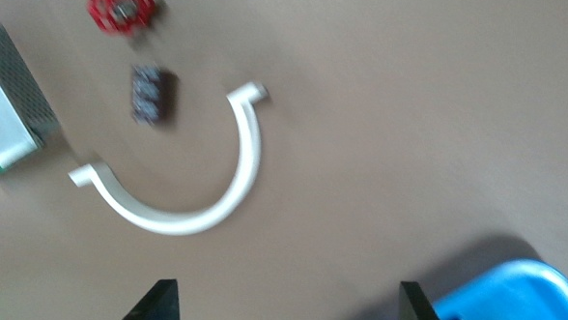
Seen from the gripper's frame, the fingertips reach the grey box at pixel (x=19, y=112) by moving 24.6 centimeters left, 8.9 centimeters up and 16.9 centimeters forward.
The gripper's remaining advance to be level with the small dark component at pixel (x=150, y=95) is 15.8 centimeters.
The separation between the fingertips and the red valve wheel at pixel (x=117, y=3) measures 26.3 centimeters.
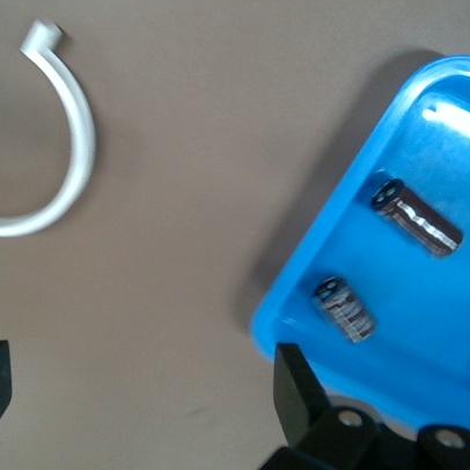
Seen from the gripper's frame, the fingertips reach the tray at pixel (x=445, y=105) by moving 20.4 centimeters right, 11.3 centimeters up and 16.2 centimeters forward.
